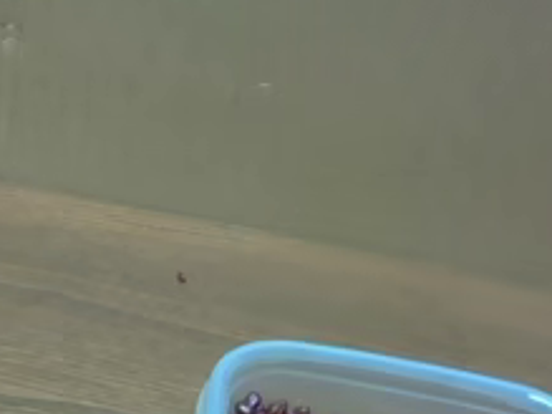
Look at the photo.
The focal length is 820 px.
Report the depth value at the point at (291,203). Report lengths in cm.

approx. 63.0 centimetres

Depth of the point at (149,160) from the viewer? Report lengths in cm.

approx. 61.6 centimetres

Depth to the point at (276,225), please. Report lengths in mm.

approx. 636 millimetres

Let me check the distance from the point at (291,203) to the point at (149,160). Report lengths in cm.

approx. 10.9 centimetres

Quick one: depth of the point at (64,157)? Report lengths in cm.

approx. 61.3 centimetres

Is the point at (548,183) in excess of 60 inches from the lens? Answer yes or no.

no

